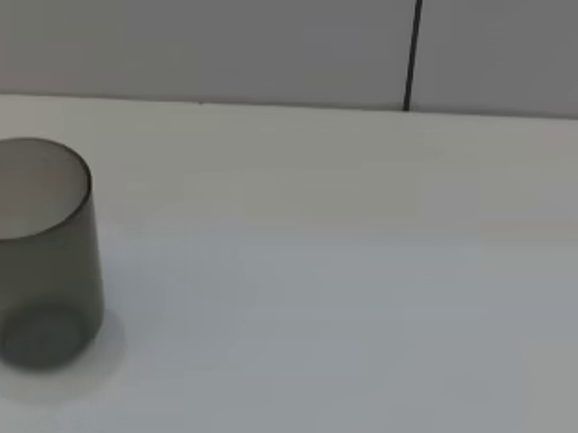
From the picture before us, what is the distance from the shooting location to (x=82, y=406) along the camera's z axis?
0.50 metres

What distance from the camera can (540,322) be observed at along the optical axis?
552 millimetres

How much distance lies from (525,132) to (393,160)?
0.268ft

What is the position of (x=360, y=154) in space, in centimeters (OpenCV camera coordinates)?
(4.0, -3.5, 63.2)

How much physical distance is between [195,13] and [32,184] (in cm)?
16.5

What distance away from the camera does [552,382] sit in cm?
52.7

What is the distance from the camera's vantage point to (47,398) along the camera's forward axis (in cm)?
50.5

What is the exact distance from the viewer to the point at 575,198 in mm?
615

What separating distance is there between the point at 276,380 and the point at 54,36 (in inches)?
9.80

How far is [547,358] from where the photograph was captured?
0.54 metres

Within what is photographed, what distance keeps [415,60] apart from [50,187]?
235 millimetres

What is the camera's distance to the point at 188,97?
0.66m

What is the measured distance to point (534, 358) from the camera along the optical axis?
0.54 m

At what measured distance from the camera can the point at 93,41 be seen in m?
0.64

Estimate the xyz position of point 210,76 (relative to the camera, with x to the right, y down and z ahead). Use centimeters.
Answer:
(-4.6, -8.1, 65.3)

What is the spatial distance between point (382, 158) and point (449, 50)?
0.232 feet

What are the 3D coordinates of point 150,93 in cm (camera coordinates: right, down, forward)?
(-8.2, -7.3, 66.3)

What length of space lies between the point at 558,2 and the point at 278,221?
0.19 meters
